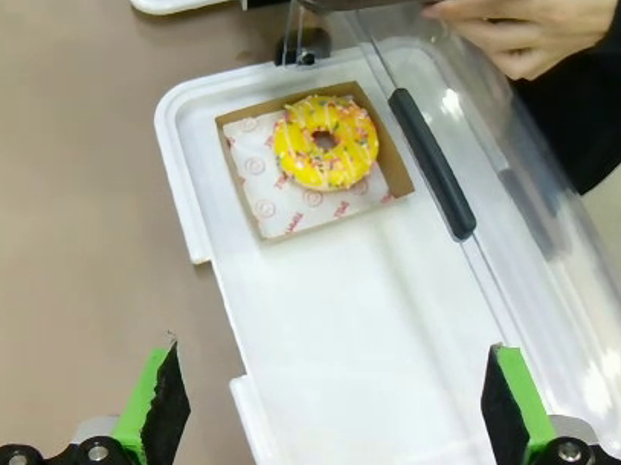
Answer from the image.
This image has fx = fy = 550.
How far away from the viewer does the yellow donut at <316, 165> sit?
roughly 480 millimetres
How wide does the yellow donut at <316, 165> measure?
roughly 93 millimetres
